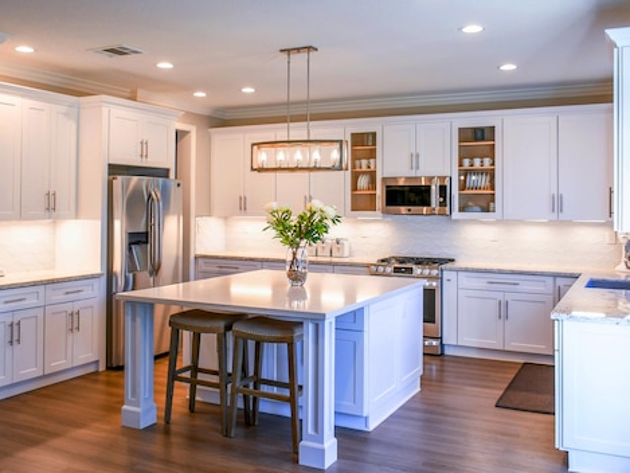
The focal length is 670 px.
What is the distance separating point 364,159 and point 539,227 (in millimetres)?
1901

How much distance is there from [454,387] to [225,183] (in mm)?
3738

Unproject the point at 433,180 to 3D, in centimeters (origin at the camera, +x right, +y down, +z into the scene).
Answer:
(117, -55, 667)

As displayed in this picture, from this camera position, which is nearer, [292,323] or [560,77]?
[292,323]

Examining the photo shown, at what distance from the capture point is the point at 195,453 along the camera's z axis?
379 cm

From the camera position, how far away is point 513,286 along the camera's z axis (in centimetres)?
611

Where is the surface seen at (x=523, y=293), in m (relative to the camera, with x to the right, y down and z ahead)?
(1.88, 0.52, 6.08)

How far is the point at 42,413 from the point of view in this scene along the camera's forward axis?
455 centimetres

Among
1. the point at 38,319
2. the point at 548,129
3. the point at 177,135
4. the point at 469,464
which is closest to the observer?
the point at 469,464

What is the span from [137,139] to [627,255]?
4405mm

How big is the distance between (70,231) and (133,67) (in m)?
1.55

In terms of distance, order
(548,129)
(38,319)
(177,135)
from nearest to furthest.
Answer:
(38,319), (548,129), (177,135)

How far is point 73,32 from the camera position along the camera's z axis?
4.51 metres

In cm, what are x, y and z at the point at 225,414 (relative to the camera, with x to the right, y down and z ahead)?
(-55, 108, 407)

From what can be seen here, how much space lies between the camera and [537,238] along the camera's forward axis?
6.66 m

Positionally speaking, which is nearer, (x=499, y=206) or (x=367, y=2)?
(x=367, y=2)

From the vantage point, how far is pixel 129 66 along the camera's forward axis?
5.56 meters

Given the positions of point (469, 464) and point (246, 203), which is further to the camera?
point (246, 203)

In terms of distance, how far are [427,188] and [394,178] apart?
37cm

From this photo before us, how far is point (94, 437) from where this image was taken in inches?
159

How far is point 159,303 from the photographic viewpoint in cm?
407

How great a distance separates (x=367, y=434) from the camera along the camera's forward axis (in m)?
4.15

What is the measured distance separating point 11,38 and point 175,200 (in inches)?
87.3
